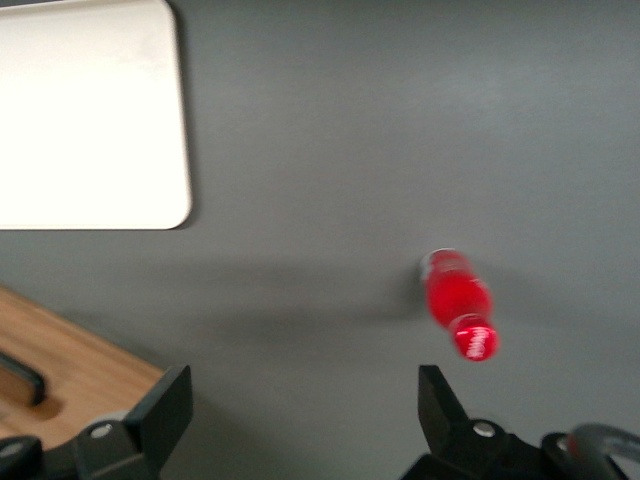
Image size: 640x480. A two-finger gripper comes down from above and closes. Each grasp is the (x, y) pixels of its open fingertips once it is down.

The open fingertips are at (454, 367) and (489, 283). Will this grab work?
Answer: Yes

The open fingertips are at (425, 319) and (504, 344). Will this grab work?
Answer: Yes

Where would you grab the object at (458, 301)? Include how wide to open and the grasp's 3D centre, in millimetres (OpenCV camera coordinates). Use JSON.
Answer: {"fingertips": [[433, 331], [499, 304]], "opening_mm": 52, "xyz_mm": [106, 58, 288]}

